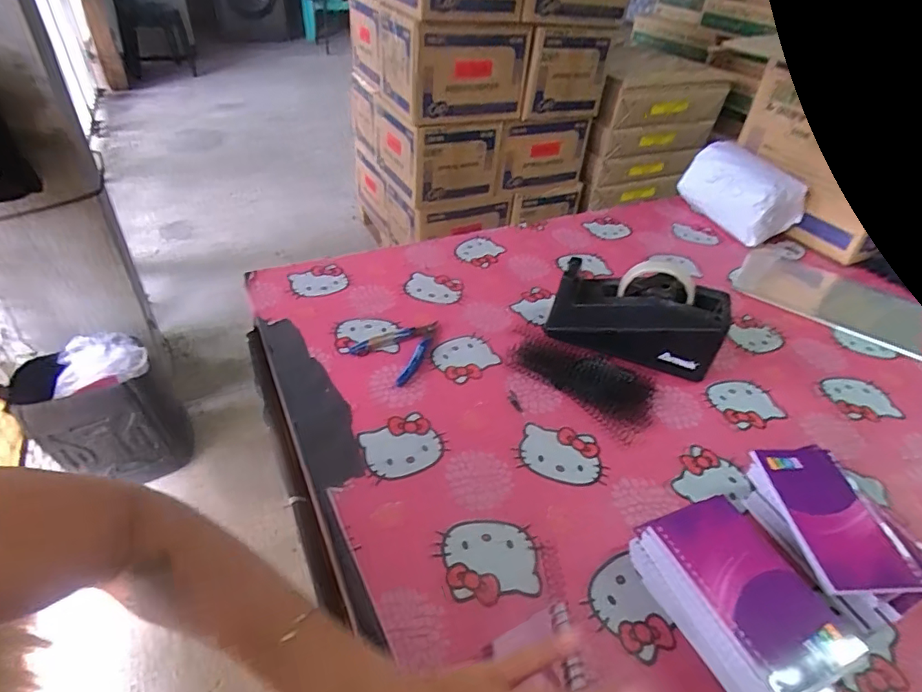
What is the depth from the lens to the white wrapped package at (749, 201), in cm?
95.0
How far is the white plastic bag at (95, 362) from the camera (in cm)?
124.6
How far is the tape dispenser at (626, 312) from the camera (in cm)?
63.6
